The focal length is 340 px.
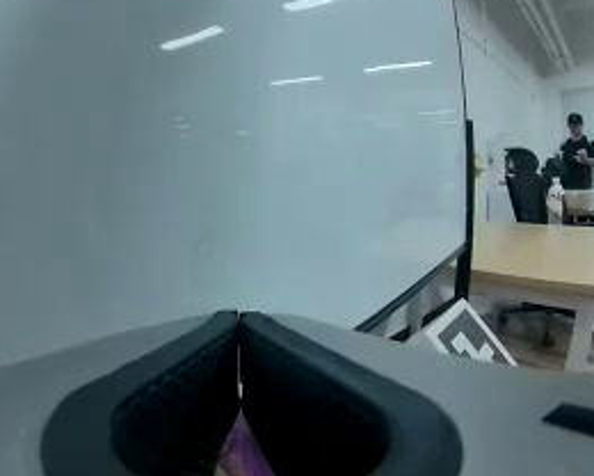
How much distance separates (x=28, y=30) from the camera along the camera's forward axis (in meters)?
0.11

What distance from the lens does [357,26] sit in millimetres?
353

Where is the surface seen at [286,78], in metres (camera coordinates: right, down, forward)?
(-0.005, -0.128, 0.263)

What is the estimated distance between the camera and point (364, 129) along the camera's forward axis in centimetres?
38.0

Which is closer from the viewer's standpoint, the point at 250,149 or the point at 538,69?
the point at 250,149

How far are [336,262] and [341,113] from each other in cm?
14.9

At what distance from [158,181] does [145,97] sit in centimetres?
5.0

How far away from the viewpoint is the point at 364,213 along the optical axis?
39.6cm

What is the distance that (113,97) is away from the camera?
15.4 cm

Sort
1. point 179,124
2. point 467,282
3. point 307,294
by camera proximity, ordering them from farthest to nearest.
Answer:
point 467,282 → point 307,294 → point 179,124

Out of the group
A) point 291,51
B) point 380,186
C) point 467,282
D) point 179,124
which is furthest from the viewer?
point 467,282

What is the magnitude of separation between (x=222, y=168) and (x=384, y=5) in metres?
0.38

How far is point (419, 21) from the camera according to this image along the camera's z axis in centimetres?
53.6

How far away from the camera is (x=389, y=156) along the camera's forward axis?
1.449ft

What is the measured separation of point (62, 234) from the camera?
0.15 metres

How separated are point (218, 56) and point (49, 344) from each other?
200 mm

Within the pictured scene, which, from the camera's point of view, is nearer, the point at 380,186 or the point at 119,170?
the point at 119,170

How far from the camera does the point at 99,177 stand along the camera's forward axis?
0.16 meters

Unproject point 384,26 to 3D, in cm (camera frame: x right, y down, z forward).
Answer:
(13.1, -27.7, 41.6)

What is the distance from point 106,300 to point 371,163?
0.32m

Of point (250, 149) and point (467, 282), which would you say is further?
point (467, 282)

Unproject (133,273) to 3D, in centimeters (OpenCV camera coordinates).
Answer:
(-8.9, 2.3, 18.4)

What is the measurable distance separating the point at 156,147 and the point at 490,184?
11.197 feet
